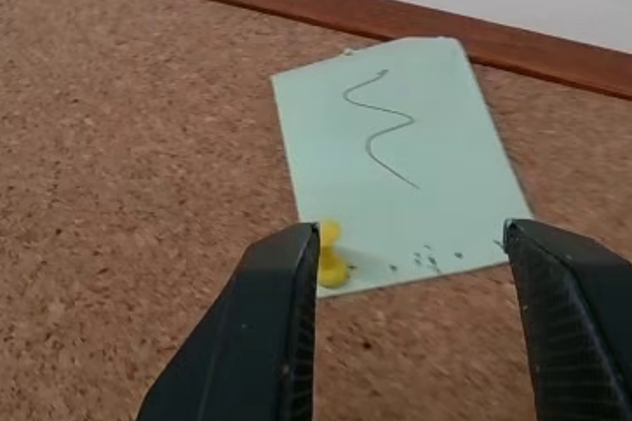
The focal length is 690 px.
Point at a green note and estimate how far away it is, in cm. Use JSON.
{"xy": [397, 164], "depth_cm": 16.4}
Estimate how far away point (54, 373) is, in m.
0.128
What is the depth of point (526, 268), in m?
0.093
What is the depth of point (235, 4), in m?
0.208
